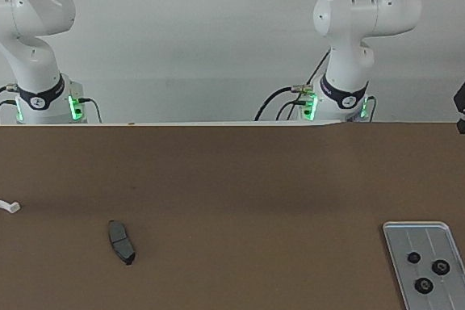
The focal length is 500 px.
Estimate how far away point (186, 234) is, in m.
1.05
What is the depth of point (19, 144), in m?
1.20
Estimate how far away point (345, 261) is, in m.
1.02
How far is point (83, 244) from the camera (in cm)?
103.5
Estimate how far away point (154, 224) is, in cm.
107.1
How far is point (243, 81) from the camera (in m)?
1.94
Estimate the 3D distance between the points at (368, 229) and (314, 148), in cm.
25.8
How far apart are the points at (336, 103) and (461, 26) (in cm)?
81.5
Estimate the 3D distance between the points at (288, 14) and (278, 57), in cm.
17.9
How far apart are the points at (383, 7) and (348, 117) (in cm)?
31.8
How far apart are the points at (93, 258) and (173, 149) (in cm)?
35.0
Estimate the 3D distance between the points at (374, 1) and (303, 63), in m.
0.77
